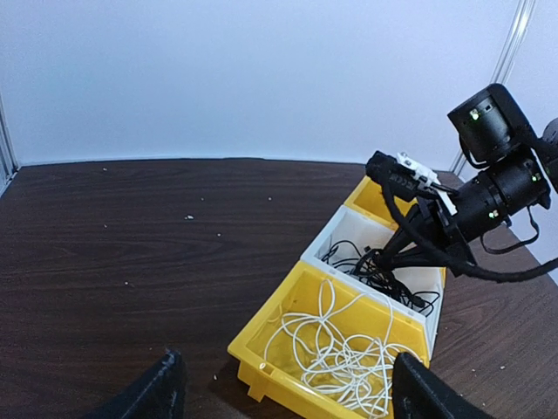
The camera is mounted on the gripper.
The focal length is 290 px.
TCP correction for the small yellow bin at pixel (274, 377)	1 cm to the left, 10 cm down.
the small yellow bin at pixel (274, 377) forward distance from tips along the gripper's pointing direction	6 cm.
